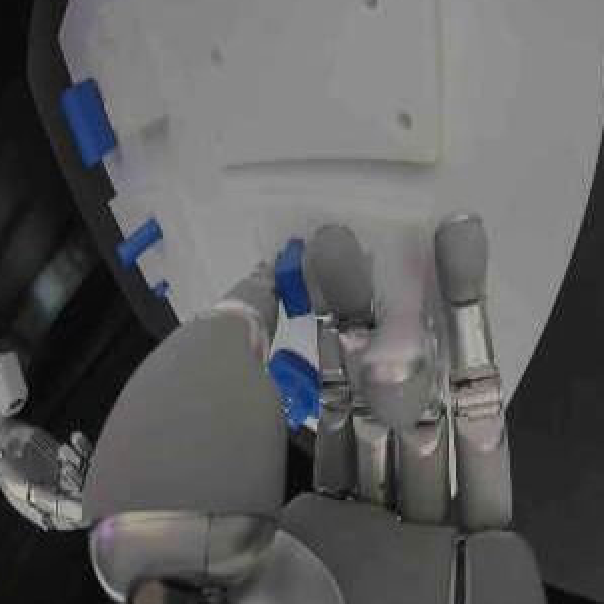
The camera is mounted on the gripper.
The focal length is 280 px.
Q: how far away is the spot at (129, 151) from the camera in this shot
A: 206 mm
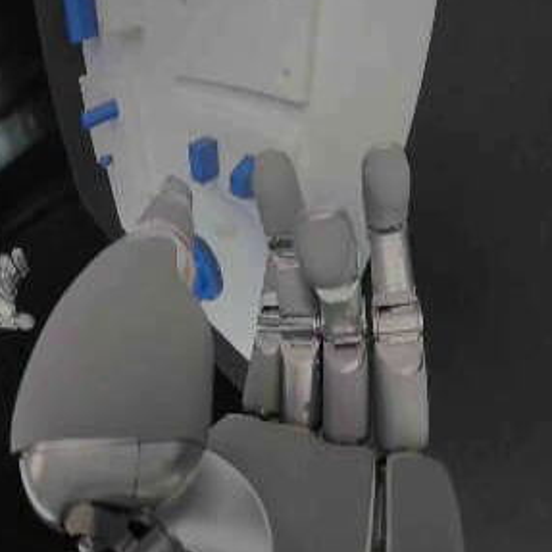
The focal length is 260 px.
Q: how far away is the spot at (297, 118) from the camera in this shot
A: 129 mm
